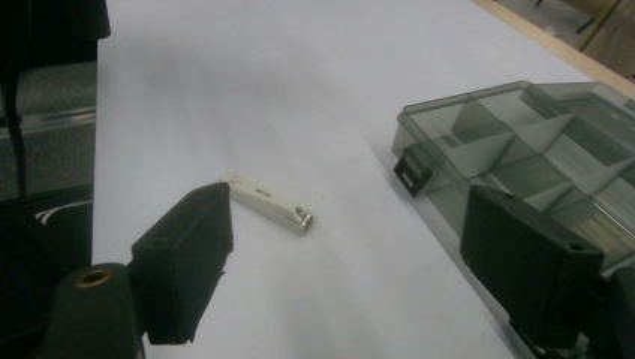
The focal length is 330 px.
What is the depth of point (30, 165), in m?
1.015
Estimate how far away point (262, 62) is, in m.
0.332
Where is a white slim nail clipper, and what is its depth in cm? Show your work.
Pixel: (265, 201)
Opposite edges: (261, 212), (272, 190)
Size in pixels = √((272 − 261)² + (212 − 190)²) = 25 px
Physical size ≈ 1.7 cm
Depth = focal length × physical size ÷ size in pixels = 330 × 1.7 ÷ 25 = 22.4 cm
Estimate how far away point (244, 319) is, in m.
0.170
